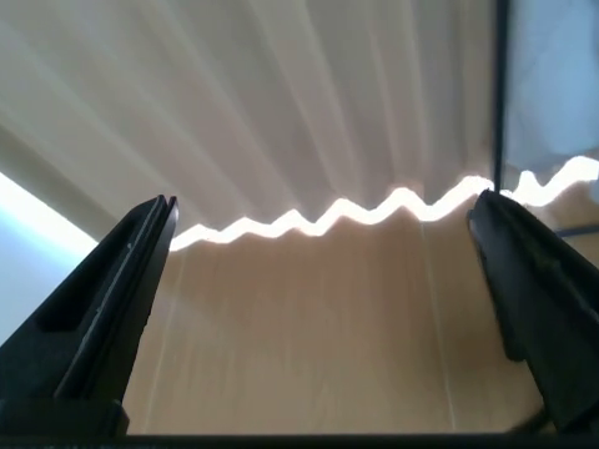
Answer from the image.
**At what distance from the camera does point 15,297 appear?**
That's 42.3 in.

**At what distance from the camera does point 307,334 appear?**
That's 42.1 in.

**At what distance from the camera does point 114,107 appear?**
That's 34.1 in.

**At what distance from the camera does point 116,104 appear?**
That's 33.7 in.

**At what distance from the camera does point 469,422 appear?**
That's 32.8 in.

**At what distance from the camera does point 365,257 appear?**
That's 44.2 in.

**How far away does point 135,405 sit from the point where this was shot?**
The camera is 45.2 in from point 135,405.

